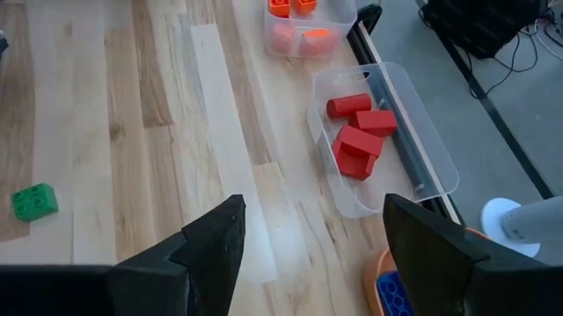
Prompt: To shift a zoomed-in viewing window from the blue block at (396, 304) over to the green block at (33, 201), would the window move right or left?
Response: Left

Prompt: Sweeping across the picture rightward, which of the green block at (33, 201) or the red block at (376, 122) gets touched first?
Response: The green block

